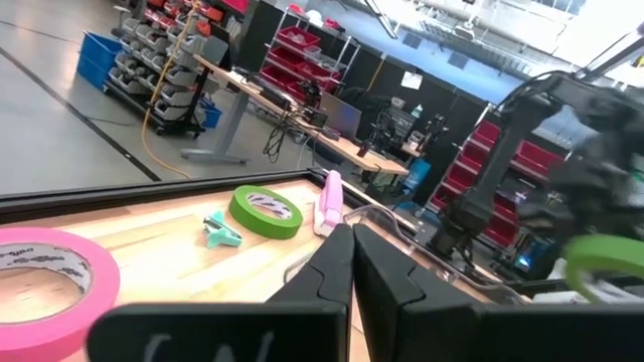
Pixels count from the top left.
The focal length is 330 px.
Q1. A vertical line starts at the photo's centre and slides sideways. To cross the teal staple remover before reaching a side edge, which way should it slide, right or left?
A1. Left.

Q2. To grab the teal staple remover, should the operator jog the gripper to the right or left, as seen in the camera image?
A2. Left.

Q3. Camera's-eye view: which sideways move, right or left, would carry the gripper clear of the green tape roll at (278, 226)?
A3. Right.

